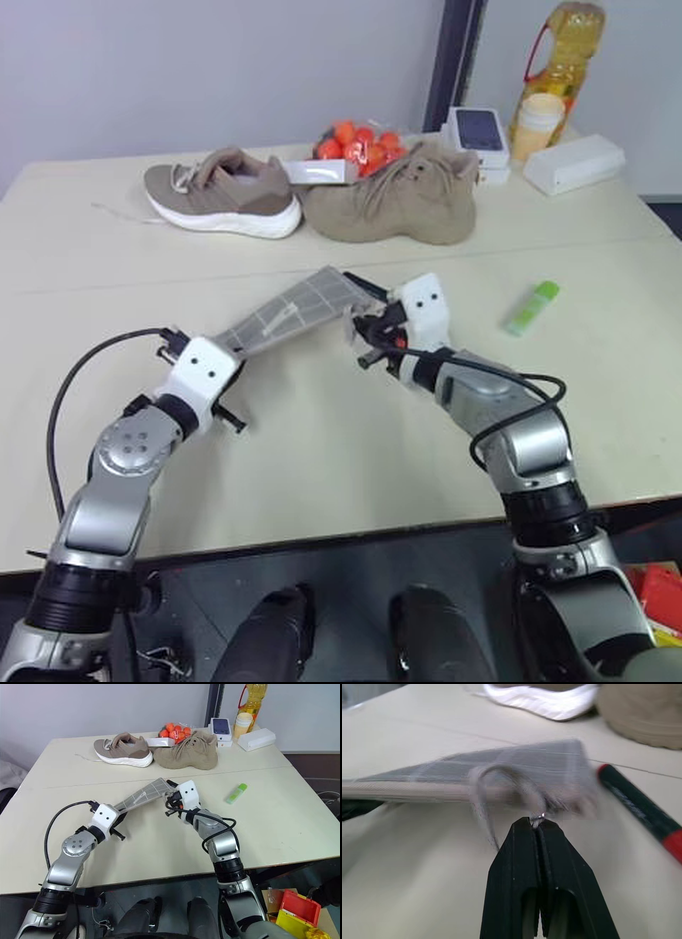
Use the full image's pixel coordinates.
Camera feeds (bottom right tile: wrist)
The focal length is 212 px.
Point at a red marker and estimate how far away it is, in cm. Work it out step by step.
Position in the image: (639, 809)
Endpoints: (637, 819), (653, 802)
Apparent size = sqrt((653 - 637)^2 + (819 - 802)^2) = 23 px
Actual size ≈ 1.9 cm
Distance from the camera = focal length * actual size / apparent size = 212 * 1.9 / 23 = 17.5 cm
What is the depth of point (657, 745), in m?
0.24
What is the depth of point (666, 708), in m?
0.23
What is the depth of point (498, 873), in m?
0.07
